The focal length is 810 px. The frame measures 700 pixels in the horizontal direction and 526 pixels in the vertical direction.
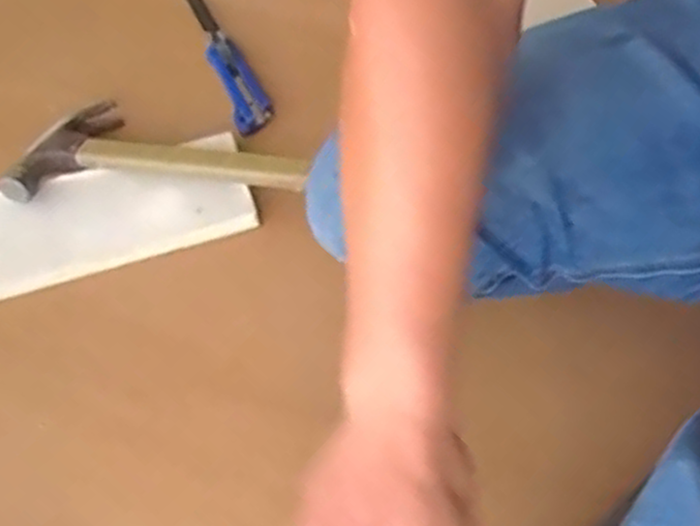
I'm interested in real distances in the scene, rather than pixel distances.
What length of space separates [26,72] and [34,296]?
42.9cm

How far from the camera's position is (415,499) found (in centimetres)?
40.5

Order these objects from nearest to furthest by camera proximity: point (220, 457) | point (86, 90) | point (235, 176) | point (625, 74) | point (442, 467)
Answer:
point (442, 467)
point (625, 74)
point (220, 457)
point (235, 176)
point (86, 90)

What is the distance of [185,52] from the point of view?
119.5 cm

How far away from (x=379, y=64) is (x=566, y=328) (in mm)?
350

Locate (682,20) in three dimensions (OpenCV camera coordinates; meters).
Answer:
(0.213, -0.155, 0.507)

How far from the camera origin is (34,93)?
1.024m

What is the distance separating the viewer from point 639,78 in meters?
0.499

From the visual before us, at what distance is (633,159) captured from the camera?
48.8 cm

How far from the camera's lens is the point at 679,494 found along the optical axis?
0.365 metres

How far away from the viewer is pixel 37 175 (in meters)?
0.713

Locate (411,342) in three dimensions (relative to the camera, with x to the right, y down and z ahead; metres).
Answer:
(0.031, 0.040, 0.406)

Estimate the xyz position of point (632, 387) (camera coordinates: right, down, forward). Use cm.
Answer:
(22.3, 9.9, 63.0)

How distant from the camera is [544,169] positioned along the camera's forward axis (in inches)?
19.78

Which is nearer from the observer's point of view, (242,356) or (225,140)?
(242,356)

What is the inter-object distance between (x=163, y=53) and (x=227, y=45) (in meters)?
0.388

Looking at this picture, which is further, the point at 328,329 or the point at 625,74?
the point at 328,329

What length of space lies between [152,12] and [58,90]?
0.596 feet

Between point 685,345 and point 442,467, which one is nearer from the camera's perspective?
point 442,467

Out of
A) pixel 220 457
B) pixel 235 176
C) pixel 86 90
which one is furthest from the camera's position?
pixel 86 90

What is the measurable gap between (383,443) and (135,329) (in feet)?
1.063

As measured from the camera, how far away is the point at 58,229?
69.0 centimetres

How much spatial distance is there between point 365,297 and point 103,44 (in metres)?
0.814
